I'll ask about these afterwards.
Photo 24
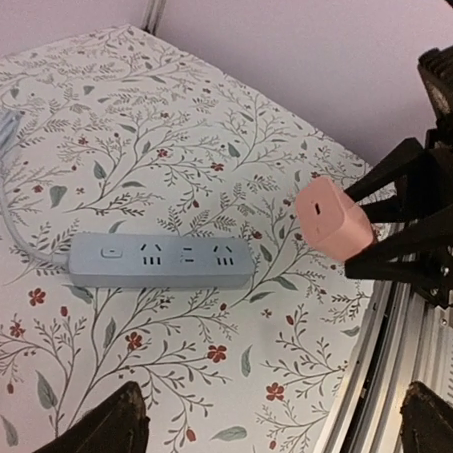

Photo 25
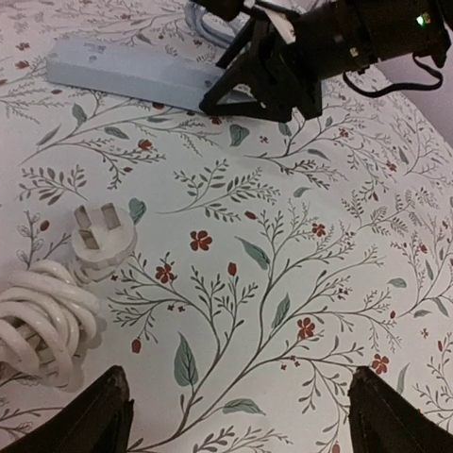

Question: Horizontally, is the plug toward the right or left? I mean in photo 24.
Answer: right

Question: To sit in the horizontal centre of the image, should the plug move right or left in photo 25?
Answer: right

